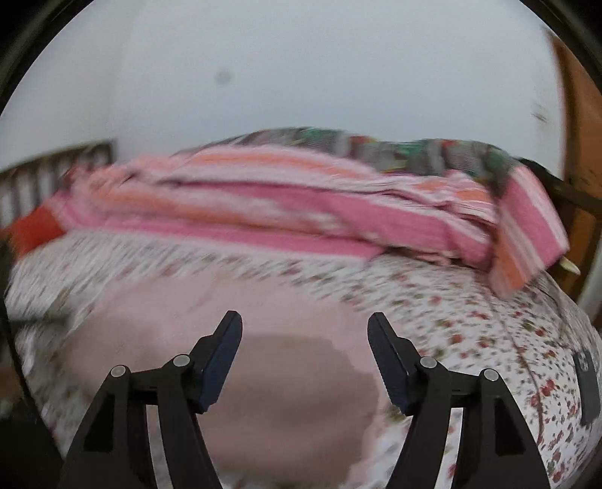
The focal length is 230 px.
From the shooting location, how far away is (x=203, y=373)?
0.068 meters

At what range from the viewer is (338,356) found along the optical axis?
0.767 feet

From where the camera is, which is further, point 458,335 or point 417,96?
point 417,96

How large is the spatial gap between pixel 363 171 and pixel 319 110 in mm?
313

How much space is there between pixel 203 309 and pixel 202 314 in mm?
14

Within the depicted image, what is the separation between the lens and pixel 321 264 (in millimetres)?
447

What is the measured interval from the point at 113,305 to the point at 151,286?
8.0cm

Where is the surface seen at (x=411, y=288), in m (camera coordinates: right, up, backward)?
(0.189, -0.058, -0.386)

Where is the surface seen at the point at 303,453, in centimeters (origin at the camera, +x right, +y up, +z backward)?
(-0.2, -15.9, -13.7)

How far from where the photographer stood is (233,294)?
336 millimetres

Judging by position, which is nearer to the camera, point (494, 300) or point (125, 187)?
point (494, 300)

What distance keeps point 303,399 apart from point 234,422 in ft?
0.220

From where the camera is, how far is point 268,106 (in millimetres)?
680

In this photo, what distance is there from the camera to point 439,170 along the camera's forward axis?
512 mm

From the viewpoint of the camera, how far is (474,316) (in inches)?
12.16

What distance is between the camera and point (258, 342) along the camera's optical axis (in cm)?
24.6

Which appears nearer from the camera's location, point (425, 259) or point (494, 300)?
point (494, 300)

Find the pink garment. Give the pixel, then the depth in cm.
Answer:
(169, 339), 23.2 cm
